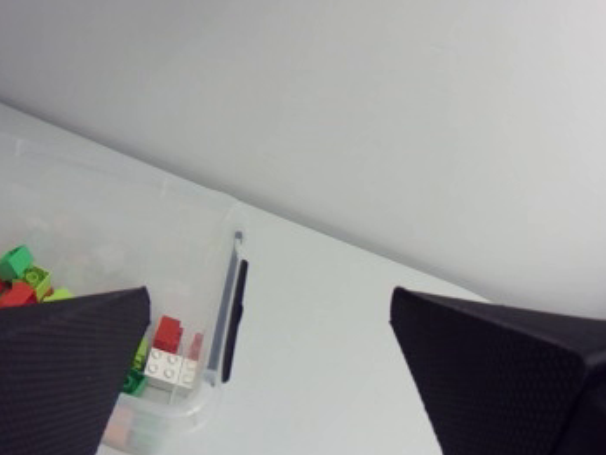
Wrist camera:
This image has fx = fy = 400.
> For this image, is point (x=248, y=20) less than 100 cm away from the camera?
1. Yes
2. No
1
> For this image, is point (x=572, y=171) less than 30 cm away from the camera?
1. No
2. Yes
1
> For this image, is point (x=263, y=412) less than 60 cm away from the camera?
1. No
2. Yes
2
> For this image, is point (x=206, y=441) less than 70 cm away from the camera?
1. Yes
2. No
1
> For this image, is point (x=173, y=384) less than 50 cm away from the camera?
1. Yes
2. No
1
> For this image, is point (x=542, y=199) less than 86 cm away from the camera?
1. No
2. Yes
2
